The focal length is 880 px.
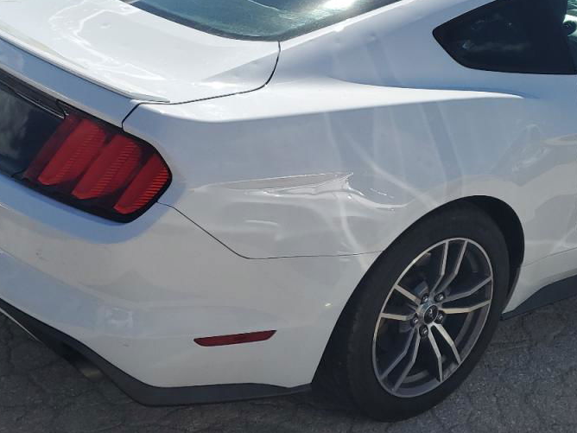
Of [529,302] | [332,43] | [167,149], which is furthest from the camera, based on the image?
[529,302]

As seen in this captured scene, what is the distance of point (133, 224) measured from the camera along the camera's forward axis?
2.27 metres

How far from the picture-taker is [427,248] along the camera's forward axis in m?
2.69

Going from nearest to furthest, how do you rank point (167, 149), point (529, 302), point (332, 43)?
point (167, 149), point (332, 43), point (529, 302)

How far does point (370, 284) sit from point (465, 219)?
15.9 inches

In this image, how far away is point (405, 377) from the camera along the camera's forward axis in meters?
2.93

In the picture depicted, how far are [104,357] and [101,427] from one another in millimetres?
587

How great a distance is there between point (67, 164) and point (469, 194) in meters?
1.19

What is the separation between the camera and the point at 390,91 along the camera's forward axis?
2.61 metres

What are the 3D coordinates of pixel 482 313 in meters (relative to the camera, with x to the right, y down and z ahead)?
(0.67, 0.34, 3.04)

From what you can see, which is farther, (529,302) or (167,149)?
(529,302)

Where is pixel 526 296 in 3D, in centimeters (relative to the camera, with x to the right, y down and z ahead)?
(88, 30, 321)

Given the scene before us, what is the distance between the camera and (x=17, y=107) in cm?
253

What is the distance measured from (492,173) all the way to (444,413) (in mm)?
879

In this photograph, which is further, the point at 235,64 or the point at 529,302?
the point at 529,302

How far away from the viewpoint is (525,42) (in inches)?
118

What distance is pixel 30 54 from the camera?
2542 mm

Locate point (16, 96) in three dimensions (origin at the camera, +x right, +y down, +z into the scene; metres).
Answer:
(-0.76, -0.34, 2.54)

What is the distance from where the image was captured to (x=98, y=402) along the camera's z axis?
2.98 m

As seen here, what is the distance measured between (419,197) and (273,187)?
48 cm

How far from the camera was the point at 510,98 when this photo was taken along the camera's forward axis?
9.32 ft

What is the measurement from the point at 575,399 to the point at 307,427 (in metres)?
1.02
